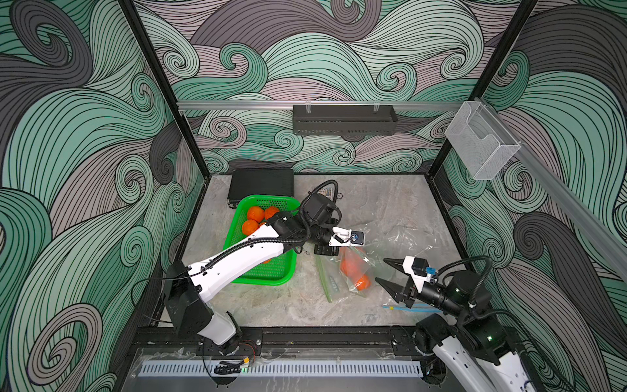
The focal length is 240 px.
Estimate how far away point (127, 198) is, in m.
0.730
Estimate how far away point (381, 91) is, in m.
0.945
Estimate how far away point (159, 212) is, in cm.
89.4
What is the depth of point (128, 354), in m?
0.730
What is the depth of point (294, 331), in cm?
77.9
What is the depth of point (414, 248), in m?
0.956
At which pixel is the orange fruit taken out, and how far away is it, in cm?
(256, 214), 97.9 cm
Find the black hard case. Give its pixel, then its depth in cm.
(243, 183), 112.2 cm
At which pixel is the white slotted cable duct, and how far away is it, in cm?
(150, 370), 70.4 cm
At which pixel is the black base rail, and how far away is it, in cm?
(345, 341), 76.1 cm
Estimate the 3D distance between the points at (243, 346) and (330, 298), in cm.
30.9
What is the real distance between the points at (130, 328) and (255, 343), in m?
0.397
